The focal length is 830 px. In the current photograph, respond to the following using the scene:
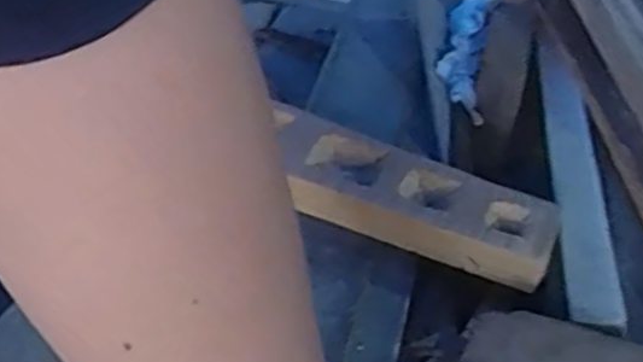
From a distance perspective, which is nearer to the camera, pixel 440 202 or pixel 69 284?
pixel 69 284

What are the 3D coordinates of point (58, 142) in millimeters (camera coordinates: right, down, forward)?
(-64, -9, 205)

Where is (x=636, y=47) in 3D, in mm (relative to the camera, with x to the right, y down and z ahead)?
(219, -93, 577)

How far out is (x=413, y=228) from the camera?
0.46 m

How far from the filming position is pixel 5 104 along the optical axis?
0.20 m

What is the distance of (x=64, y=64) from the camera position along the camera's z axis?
7.80 inches

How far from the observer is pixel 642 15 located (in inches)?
24.87

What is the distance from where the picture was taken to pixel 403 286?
464mm

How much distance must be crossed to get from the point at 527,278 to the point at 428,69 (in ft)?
0.69

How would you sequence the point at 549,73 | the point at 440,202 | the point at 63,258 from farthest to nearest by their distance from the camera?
1. the point at 549,73
2. the point at 440,202
3. the point at 63,258

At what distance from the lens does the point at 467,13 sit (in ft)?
2.10

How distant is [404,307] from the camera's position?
0.46m

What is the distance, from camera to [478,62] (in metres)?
0.61

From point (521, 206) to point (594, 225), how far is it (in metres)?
0.05

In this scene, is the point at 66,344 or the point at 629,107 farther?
the point at 629,107

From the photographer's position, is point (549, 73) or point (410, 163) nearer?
point (410, 163)

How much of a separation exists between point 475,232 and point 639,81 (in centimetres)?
19.2

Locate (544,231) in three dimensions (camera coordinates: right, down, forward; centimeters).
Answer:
(12.5, 2.8, 46.4)

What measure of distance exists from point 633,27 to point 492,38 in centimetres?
10.1

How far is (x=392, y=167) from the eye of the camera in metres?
0.49

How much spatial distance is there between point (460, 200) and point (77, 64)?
1.021 ft

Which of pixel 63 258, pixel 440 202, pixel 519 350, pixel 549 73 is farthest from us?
pixel 549 73

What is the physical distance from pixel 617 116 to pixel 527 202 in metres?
0.13
